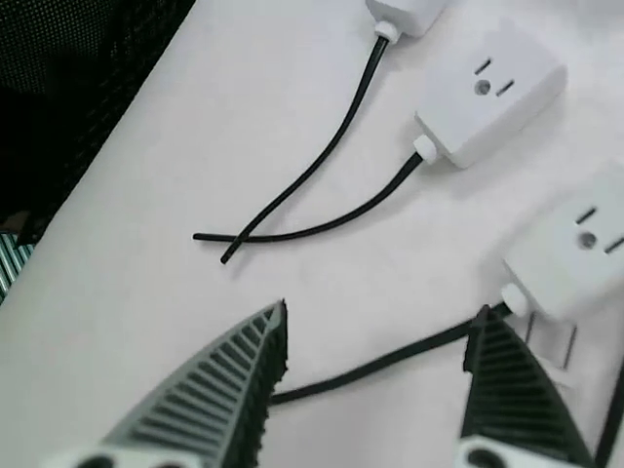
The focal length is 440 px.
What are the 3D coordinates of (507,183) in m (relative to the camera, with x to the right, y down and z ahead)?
(0.076, -0.016, 0.165)

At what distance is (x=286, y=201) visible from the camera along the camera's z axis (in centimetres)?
20.6

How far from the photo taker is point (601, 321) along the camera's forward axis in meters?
0.147

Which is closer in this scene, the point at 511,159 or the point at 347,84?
the point at 511,159

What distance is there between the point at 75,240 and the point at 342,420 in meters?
0.188

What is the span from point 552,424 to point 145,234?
209 millimetres

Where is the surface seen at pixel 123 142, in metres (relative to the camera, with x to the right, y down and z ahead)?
(-0.105, -0.050, 0.263)

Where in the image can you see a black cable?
[390,360]

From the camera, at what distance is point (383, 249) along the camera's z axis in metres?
0.182

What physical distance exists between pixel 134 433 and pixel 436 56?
171 millimetres

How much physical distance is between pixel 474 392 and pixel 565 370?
7.7cm

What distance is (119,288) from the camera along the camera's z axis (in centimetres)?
24.6

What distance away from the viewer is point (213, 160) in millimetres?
230

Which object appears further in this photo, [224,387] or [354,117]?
[354,117]

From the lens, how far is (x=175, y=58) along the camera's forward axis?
0.255m

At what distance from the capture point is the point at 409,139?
0.184 metres

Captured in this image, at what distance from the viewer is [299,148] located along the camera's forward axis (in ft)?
0.681
